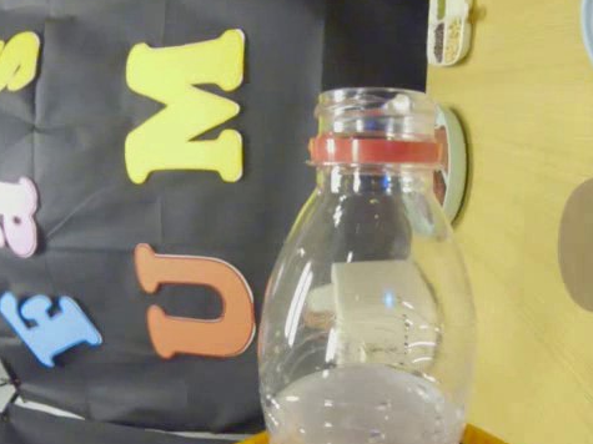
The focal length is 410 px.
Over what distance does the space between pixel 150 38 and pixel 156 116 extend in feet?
0.69

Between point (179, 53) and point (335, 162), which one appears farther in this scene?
point (179, 53)

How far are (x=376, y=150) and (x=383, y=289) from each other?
3.5 centimetres

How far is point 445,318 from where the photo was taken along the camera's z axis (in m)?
0.09

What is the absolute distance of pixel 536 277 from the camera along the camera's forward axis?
324 mm

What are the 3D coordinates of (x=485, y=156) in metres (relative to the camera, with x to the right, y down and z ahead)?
(0.222, -0.096, 0.449)

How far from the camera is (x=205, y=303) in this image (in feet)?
2.87

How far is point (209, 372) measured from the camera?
918 mm

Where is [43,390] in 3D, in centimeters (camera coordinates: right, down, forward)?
(-89.5, 60.6, 108.2)

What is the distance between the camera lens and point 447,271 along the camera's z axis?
8.9cm

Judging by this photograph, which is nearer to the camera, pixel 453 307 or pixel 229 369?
pixel 453 307

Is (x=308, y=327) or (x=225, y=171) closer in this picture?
(x=308, y=327)

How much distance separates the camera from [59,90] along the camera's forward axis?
2.711 feet

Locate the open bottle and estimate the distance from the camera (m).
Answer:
(362, 352), 0.084 m

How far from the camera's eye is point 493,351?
15.52 inches

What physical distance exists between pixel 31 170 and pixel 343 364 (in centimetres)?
108.1

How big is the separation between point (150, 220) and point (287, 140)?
0.35 m

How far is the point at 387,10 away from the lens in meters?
0.68
